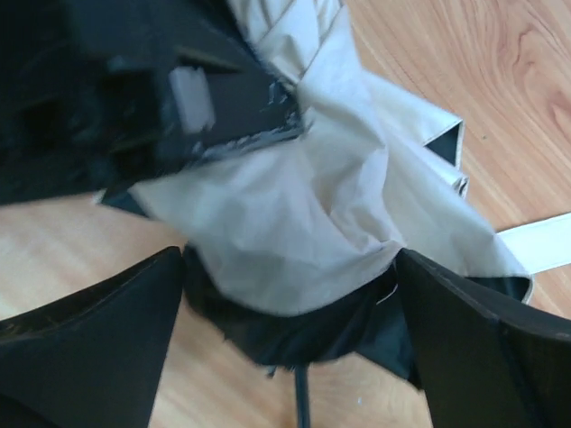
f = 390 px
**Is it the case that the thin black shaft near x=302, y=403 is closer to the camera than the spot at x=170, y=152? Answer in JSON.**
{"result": false}

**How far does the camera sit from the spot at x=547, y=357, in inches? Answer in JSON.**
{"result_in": 2.6}

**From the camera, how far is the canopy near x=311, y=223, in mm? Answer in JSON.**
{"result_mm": 135}

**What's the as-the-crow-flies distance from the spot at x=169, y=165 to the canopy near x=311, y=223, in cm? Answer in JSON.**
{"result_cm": 6.9}

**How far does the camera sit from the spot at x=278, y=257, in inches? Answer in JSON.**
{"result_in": 5.2}

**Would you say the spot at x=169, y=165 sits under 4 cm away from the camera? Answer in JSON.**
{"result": false}

